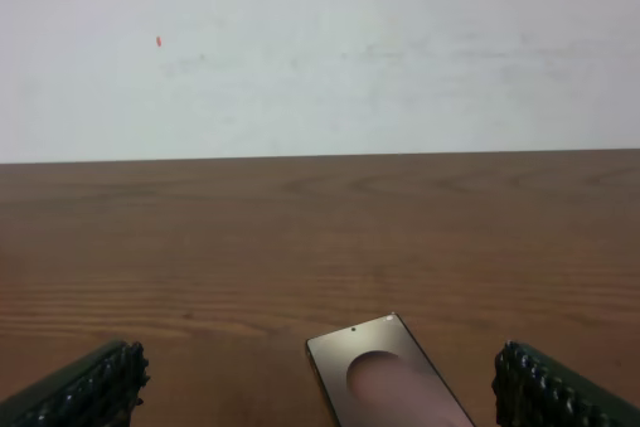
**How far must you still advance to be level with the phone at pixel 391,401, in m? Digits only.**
0.110

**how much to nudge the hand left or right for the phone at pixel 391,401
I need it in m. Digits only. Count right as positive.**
+0.045

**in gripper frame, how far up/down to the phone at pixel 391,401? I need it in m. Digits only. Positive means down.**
+0.144

